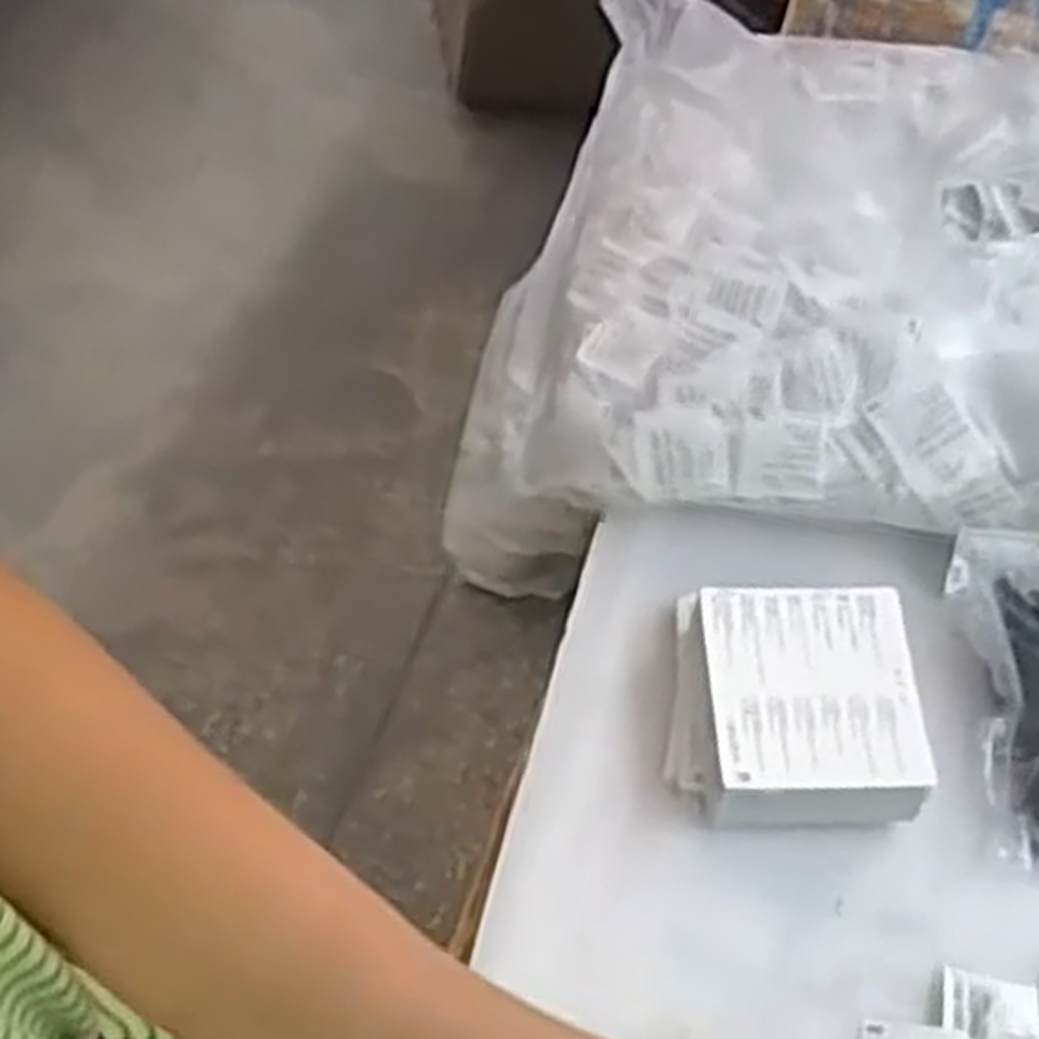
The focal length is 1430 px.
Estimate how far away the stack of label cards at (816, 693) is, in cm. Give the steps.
Edges: (666, 753), (933, 753)
Physical size: about 11.8 cm
Apparent size = 933 - 666 = 267 px
Depth = focal length * physical size / apparent size = 1430 * 11.8 / 267 = 63.2 cm
